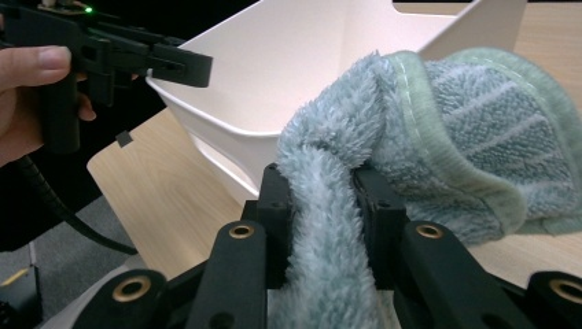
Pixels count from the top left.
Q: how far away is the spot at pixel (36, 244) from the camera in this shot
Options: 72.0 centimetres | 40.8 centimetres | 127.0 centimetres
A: 127.0 centimetres
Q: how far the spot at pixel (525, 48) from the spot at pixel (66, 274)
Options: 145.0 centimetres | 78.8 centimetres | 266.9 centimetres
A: 145.0 centimetres
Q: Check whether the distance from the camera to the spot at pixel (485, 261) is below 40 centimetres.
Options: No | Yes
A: Yes
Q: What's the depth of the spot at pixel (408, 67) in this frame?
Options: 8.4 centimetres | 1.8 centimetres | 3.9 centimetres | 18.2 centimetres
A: 8.4 centimetres
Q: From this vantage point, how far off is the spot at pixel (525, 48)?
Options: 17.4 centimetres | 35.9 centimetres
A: 35.9 centimetres
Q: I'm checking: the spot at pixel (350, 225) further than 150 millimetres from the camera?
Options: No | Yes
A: No
